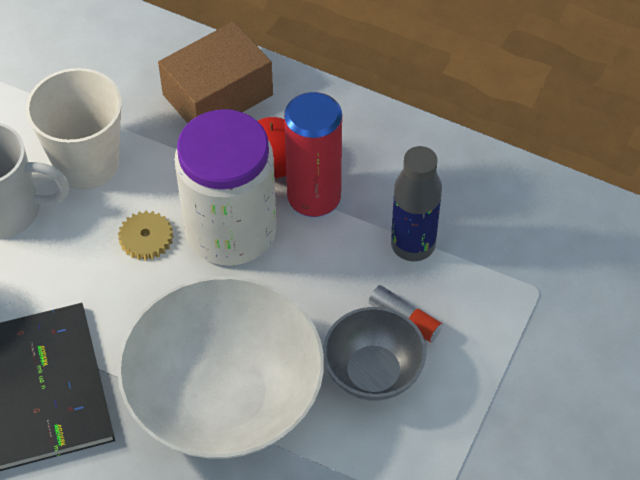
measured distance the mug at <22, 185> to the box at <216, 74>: 0.7 feet
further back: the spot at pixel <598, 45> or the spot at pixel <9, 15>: the spot at pixel <598, 45>
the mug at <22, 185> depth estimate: 4.5 feet
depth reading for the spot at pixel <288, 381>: 4.3 feet
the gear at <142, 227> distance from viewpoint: 4.6 feet
